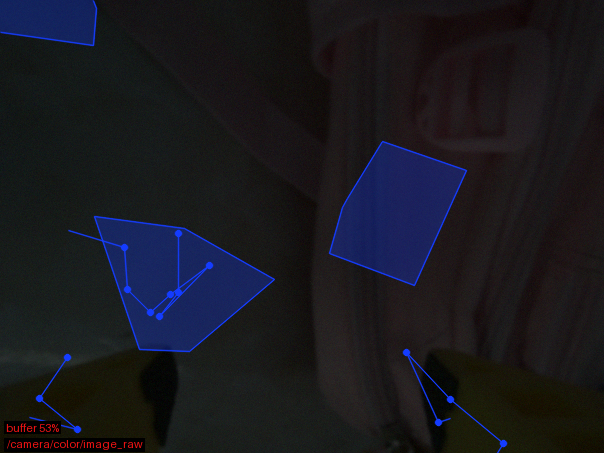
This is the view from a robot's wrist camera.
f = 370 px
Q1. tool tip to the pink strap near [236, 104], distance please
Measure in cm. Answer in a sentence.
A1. I estimate 12.1 cm.

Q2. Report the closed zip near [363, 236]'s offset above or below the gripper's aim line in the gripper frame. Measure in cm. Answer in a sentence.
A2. Offset is 0.8 cm up.

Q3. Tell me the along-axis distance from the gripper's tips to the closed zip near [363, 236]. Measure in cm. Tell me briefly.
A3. 5.6 cm or so.

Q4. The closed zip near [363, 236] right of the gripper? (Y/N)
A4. Y.

